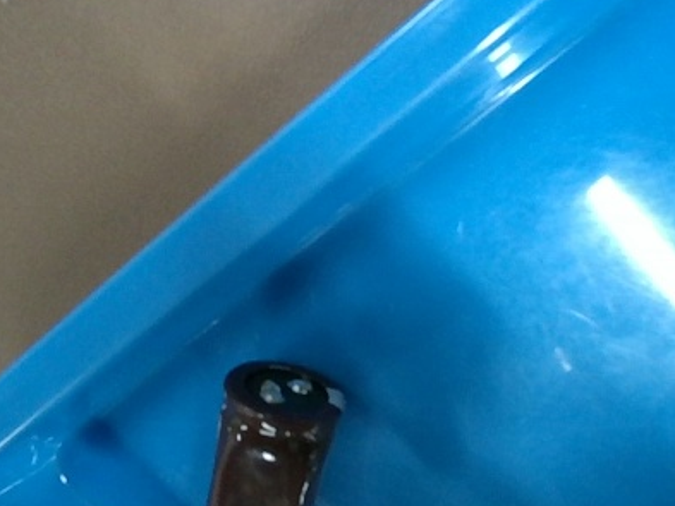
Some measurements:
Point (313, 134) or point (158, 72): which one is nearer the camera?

point (313, 134)

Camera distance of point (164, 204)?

16.9 cm

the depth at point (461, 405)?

17.2 cm

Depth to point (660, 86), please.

14.9 cm

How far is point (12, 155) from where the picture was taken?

17.0 cm

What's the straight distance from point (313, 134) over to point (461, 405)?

8.5 cm

